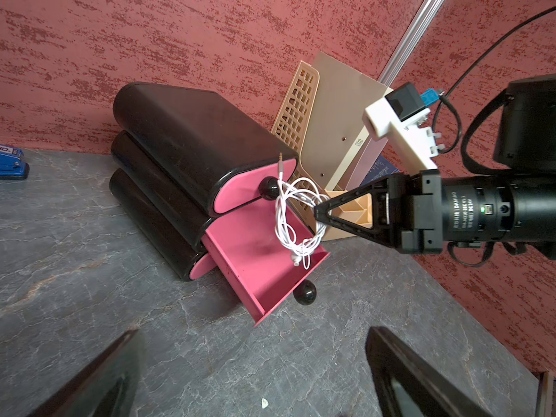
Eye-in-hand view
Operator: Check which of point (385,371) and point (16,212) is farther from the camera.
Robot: That's point (16,212).
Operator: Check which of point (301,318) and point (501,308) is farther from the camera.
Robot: That's point (501,308).
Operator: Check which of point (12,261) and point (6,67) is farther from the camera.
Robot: That's point (6,67).
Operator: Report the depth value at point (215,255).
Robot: It's roughly 10.7 inches from the lens.
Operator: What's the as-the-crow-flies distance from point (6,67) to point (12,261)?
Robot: 11.2 inches or so.
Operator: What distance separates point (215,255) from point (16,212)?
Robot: Roughly 11.0 inches in a straight line.
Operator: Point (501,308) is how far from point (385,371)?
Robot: Roughly 30.3 inches.
